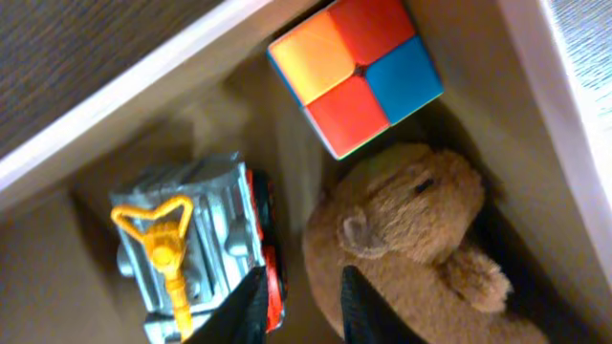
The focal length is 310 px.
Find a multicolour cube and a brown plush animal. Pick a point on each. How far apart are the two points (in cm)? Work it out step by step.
Multicolour cube: at (351, 61), depth ≈ 11.2 cm
Brown plush animal: at (392, 220), depth ≈ 11.8 cm
Difference across the image ≈ 6.0 cm
Depth difference = 11.8 - 11.2 = 0.6 cm
Distance = sqrt(difference across the image^2 + depth difference^2) = sqrt(6.0^2 + 0.6^2) = 6.0 cm
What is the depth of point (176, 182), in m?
0.102
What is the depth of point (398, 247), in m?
0.119
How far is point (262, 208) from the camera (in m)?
0.154
